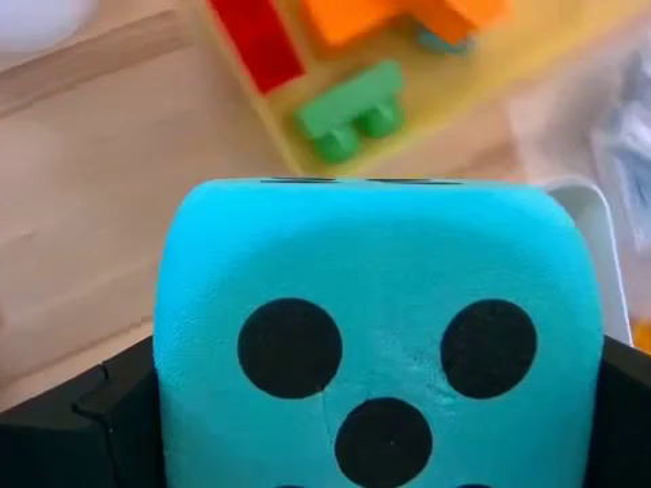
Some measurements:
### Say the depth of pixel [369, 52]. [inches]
Close to 10.9 in.

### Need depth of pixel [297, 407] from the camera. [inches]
Estimated at 2.7 in.

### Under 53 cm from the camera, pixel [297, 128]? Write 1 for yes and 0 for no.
1

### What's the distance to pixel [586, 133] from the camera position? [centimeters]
Its depth is about 31.3 cm.

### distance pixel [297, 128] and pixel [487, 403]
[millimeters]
About 231 mm apart.

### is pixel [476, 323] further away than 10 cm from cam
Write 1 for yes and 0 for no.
0

